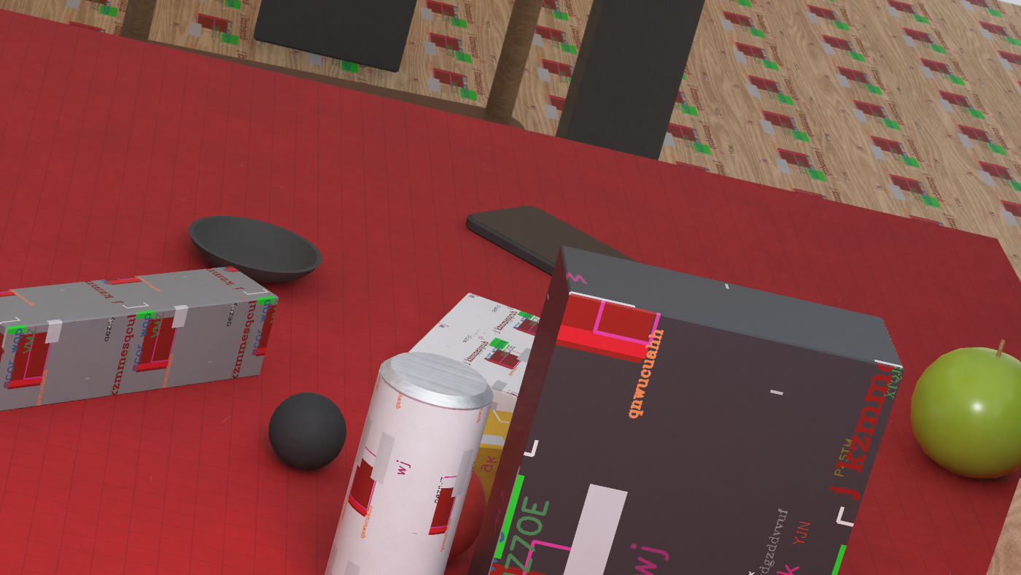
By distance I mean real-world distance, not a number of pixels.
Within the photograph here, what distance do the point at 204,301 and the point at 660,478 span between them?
34.4 cm

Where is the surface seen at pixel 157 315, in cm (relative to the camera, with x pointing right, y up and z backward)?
(-18.3, -1.5, -167.6)

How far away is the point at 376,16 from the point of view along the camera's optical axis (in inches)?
192.39

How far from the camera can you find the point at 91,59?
2172 mm

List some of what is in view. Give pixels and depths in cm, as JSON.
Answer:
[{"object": "bowl", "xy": [254, 248], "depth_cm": 191.3}]

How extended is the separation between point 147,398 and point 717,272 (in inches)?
20.87

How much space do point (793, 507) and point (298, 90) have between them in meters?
0.84

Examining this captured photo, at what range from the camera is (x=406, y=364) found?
146.3 centimetres

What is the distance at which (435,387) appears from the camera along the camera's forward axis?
1.45 meters

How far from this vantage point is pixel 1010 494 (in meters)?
1.88

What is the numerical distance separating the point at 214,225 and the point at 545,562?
0.50 meters

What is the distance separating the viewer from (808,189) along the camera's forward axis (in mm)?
4920

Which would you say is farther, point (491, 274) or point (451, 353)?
point (491, 274)

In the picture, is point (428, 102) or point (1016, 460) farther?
point (428, 102)

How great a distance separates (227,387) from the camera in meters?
1.73

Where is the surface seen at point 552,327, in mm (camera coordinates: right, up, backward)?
(19, -18, -1448)

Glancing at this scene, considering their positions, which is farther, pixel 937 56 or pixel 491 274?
pixel 937 56

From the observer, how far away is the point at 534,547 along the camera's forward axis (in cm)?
146.6
